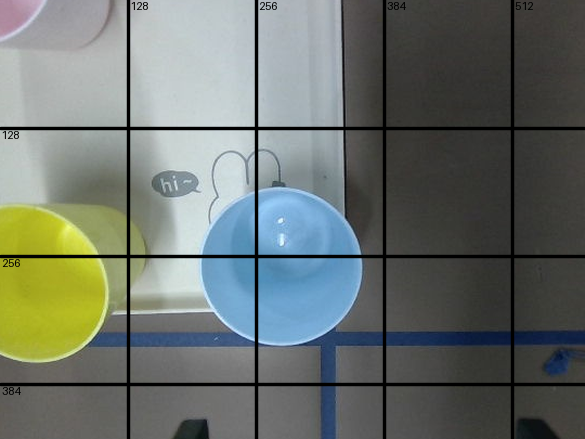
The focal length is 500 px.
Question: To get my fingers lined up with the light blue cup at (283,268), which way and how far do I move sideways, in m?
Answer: Left by 0.038 m.

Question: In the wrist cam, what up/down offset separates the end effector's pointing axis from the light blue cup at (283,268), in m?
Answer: Up by 0.033 m.

